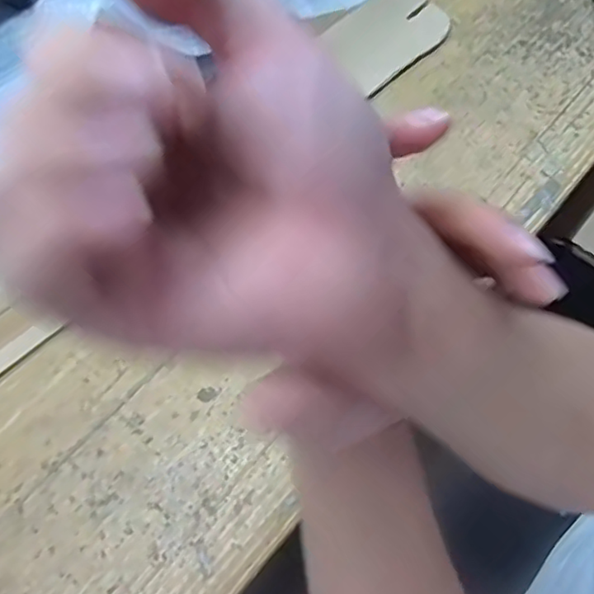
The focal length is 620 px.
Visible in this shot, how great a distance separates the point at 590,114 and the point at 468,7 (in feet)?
0.512

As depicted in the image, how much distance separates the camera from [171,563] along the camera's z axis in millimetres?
366

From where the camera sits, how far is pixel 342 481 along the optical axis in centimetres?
26.5

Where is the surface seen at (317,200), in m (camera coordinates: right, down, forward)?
(0.006, -0.025, 0.164)

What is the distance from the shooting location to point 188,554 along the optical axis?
367mm

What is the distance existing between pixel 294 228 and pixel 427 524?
0.188 m

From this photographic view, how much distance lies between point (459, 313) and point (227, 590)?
0.242 meters

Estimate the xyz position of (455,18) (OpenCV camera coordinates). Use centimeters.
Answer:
(14.2, -24.6, 54.3)

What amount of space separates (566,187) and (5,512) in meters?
0.435

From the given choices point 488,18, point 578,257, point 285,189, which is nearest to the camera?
point 285,189

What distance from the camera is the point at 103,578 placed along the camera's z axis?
0.368m

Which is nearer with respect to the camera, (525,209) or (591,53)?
(525,209)

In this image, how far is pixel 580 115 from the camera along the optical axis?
0.478m

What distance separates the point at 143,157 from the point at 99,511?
0.301m

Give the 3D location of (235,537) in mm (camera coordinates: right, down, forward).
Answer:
(-35, 142, 367)

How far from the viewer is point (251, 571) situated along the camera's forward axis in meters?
0.359

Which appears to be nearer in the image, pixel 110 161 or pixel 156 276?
pixel 110 161

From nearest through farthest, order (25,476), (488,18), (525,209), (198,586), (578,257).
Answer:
(198,586)
(25,476)
(525,209)
(578,257)
(488,18)

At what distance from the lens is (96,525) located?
382 mm

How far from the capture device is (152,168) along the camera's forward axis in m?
0.145

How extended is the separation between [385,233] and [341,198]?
0.055 feet

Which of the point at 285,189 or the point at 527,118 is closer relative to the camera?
the point at 285,189

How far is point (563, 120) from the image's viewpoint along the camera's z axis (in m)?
0.478
